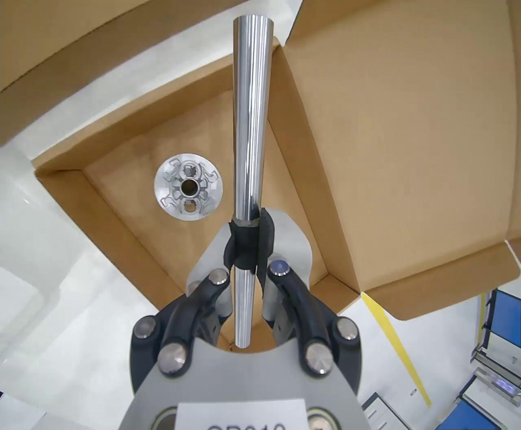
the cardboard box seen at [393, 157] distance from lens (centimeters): 18.9
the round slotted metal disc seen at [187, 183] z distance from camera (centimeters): 17.4
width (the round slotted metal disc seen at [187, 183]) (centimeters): 5.9
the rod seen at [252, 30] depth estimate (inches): 2.9
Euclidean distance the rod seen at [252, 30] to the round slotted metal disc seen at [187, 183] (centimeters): 12.6
